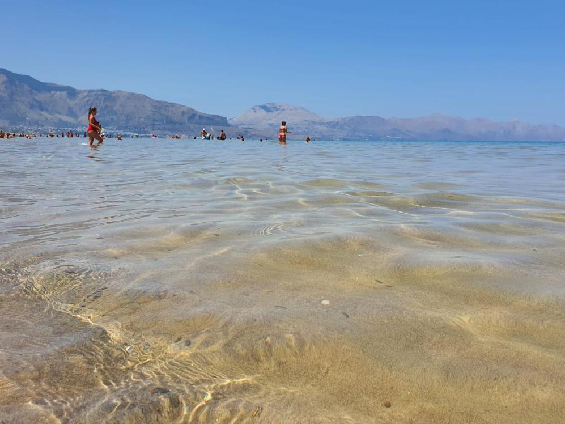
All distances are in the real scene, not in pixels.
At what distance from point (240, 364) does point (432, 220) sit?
3123 mm

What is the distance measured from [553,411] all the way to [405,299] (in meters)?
0.92

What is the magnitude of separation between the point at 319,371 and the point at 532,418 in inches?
29.3

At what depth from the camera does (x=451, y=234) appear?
3.50 meters

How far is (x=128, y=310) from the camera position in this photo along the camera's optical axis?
2.12 metres

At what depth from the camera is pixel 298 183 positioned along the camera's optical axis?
7.50 m

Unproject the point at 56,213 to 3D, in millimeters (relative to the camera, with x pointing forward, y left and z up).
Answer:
(4834, 2653, -20)

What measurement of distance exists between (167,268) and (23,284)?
0.82m

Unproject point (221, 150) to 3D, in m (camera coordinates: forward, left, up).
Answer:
(24.67, 3.69, 3.76)

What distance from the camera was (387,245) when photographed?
10.5 feet

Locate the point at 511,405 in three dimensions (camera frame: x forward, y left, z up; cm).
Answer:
(132, -79, -66)

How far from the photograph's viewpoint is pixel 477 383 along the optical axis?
1.43 m

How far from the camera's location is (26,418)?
1.30m

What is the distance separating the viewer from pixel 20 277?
2.59 meters

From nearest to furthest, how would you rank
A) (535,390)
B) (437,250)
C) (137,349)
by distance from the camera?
(535,390) → (137,349) → (437,250)

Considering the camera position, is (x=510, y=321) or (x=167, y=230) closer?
(x=510, y=321)

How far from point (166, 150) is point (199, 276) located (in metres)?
23.1

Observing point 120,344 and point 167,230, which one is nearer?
point 120,344

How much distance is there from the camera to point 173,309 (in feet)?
6.89

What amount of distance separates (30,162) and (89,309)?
12.5m

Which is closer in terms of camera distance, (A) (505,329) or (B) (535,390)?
(B) (535,390)

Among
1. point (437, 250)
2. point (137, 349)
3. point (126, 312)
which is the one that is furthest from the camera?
point (437, 250)

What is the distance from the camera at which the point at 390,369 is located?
1532 mm
